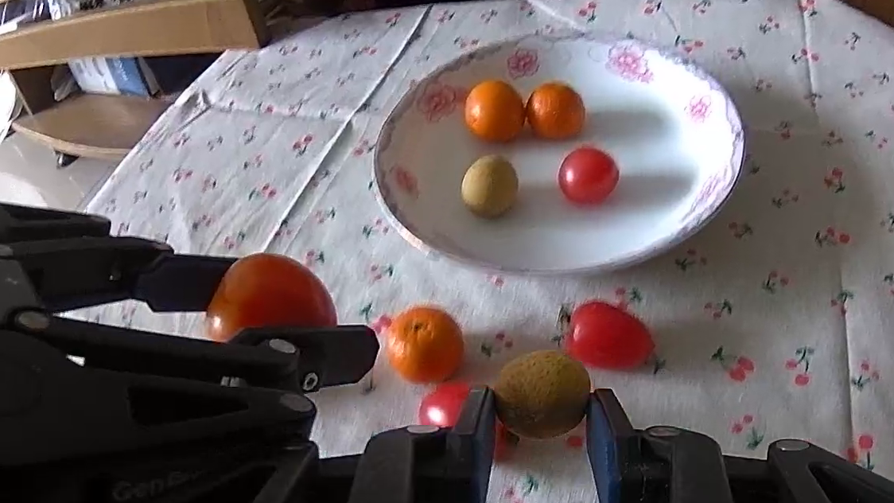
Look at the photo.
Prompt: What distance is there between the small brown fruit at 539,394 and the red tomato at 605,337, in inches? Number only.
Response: 3.7

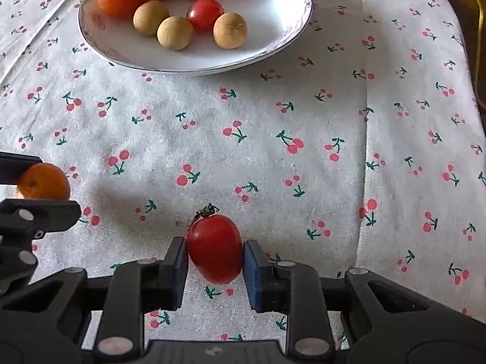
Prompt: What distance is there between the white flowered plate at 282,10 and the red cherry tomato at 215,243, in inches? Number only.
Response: 7.9

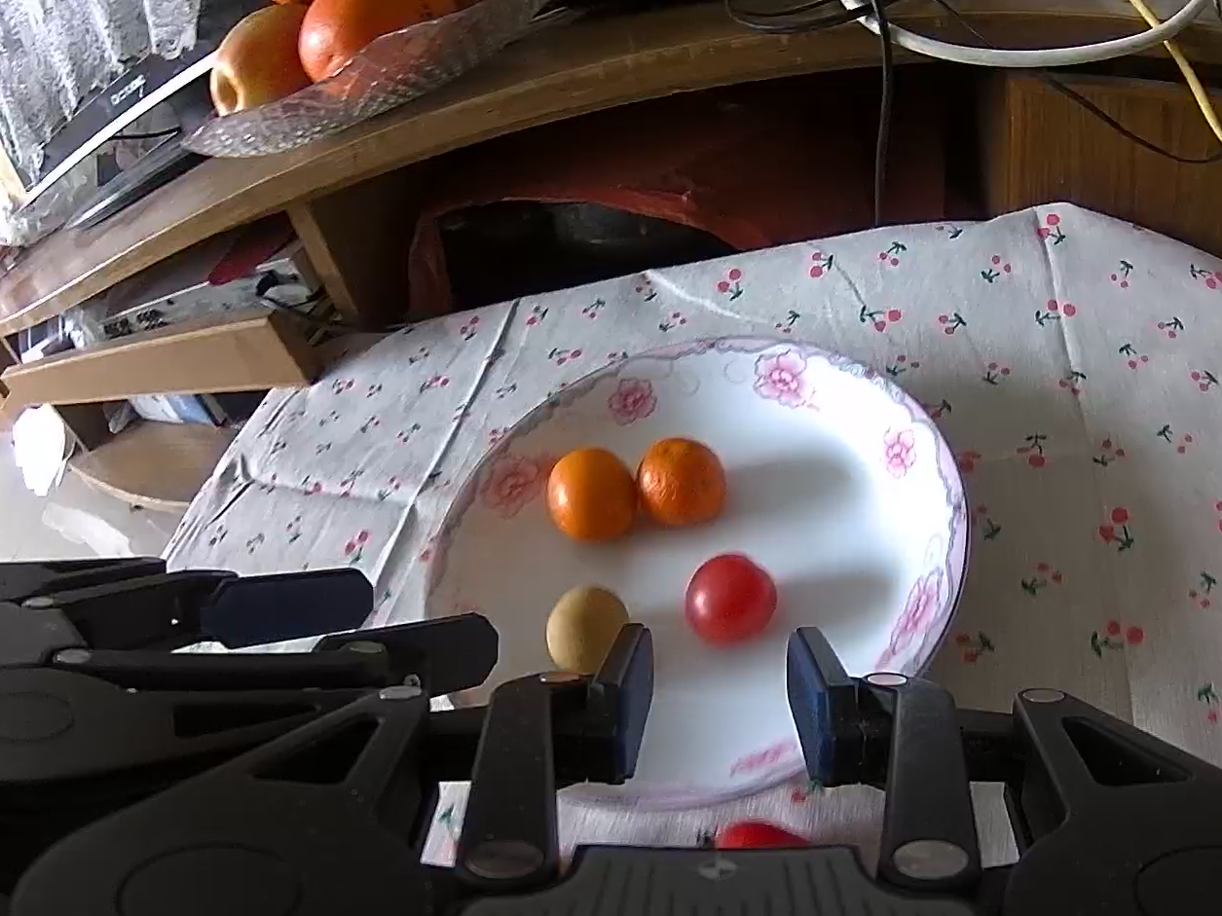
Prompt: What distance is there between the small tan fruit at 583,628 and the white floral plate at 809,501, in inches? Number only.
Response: 3.6

